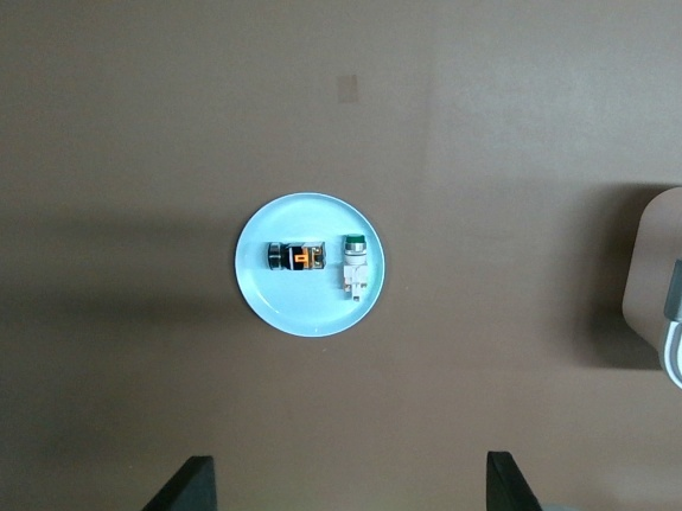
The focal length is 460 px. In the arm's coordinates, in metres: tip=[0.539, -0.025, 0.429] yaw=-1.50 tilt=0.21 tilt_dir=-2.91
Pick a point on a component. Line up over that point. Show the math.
Component: pixel (354, 257)
Going straight down, the gripper lands at: (362, 239)
Gap right in the image ~ -0.011 m
Gap up in the image ~ -0.020 m
Image right, in the arm's axes = (cos(yaw), sin(yaw)) = (cos(-1.50), sin(-1.50)) = (0.071, -0.997)
Image up, in the arm's axes = (-sin(yaw), cos(yaw)) = (0.997, 0.071)
Move = gap right * image right + gap up * image up = -0.011 * (0.071, -0.997) + (-0.020) * (0.997, 0.071) = (-0.021, 0.010) m
New position = tip + move = (0.539, -0.025) + (-0.021, 0.010) = (0.518, -0.015) m
Distance to move = sqrt((-0.021)**2 + 0.010**2) = 0.023 m
Lined up before the move (within 0.02 m)? 0.023 >= 0.02, so no
